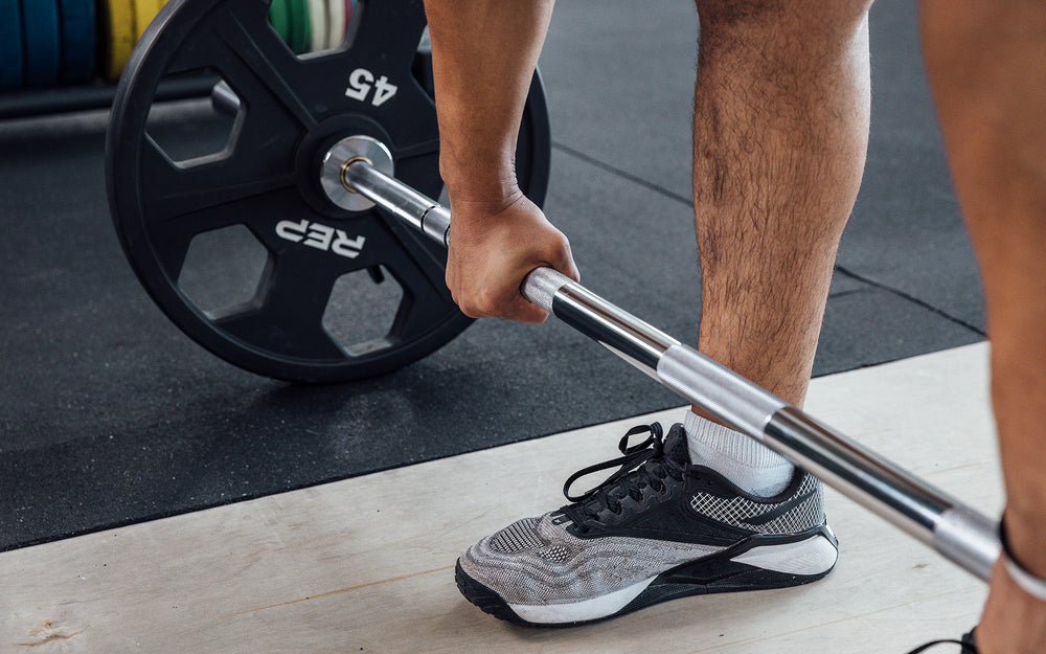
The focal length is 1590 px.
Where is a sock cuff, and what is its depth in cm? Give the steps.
Pixel: (731, 443)
Endpoints: (683, 423), (790, 467)
Span in pixels = √((790 - 683)² + (467 - 423)²) = 116 px
Real span ≈ 8.5 cm
Depth = focal length × real span / span in pixels = 1590 × 8.5 / 116 = 116.5 cm
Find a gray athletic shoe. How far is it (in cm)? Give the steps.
Pixel: (650, 542)
Endpoints: (455, 573), (822, 511)
Span in pixels = √((822 - 455)² + (573 - 511)²) = 372 px
Real span ≈ 27.6 cm
Depth = focal length × real span / span in pixels = 1590 × 27.6 / 372 = 118.0 cm
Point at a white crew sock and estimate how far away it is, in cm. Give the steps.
Pixel: (736, 456)
Endpoints: (683, 426), (787, 485)
Span in pixels = √((787 - 683)² + (485 - 426)²) = 120 px
Real span ≈ 8.8 cm
Depth = focal length × real span / span in pixels = 1590 × 8.8 / 120 = 116.6 cm
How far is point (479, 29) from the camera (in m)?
1.103
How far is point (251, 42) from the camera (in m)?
1.412
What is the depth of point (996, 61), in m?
0.762
